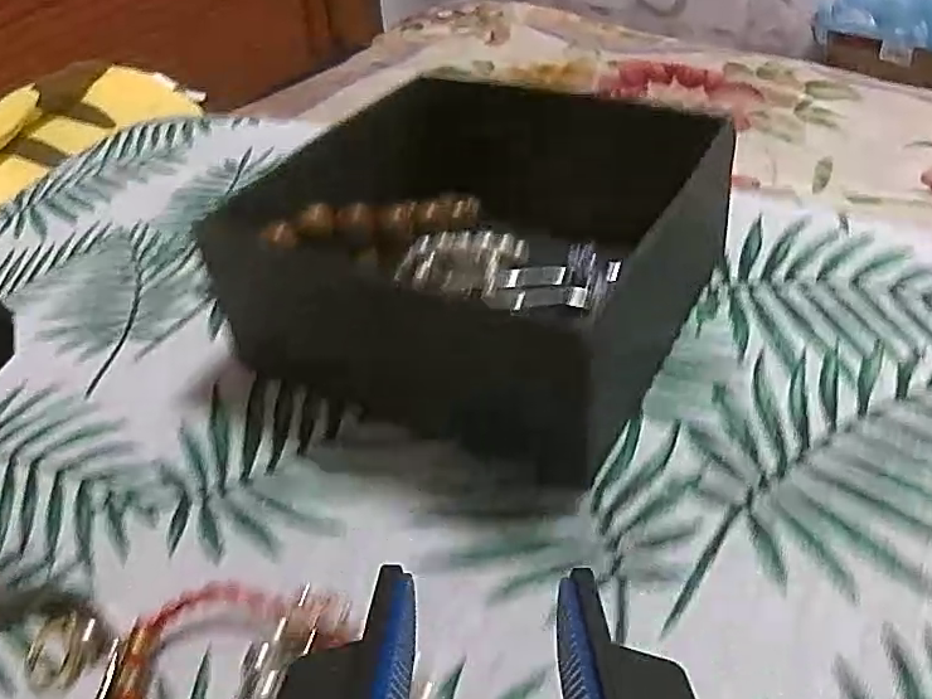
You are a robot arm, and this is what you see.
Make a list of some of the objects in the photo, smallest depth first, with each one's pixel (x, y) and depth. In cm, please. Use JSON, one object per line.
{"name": "brown beaded bracelet", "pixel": [357, 226], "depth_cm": 24.7}
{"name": "black box", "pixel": [647, 185], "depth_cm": 26.3}

